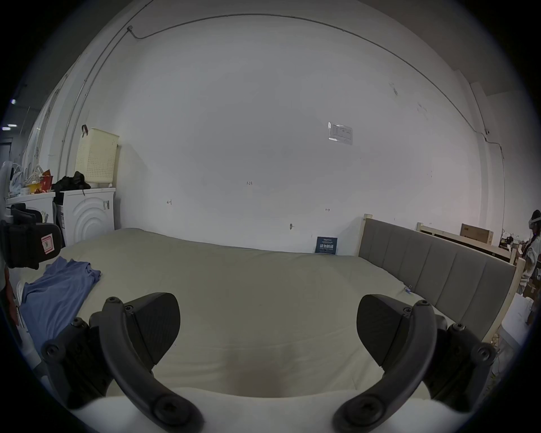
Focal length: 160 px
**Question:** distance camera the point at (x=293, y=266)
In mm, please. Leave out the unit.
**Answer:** 872

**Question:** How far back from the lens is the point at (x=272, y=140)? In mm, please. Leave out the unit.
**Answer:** 1088

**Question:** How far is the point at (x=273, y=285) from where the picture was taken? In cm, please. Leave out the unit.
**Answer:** 65.7

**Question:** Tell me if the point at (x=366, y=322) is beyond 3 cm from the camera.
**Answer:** yes

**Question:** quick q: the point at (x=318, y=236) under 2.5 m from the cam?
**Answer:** yes

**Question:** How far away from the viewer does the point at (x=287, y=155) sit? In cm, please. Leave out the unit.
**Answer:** 110.7

